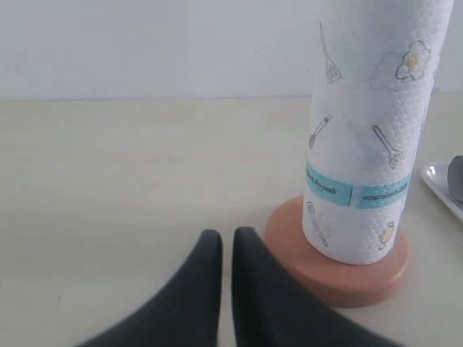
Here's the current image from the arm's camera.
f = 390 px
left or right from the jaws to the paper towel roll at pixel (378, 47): right
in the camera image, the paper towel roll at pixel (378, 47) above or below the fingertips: above
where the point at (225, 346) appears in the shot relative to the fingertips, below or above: below
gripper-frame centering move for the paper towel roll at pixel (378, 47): right: 3.1 inches / up: 2.4 inches
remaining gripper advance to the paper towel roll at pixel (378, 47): 4.6 inches
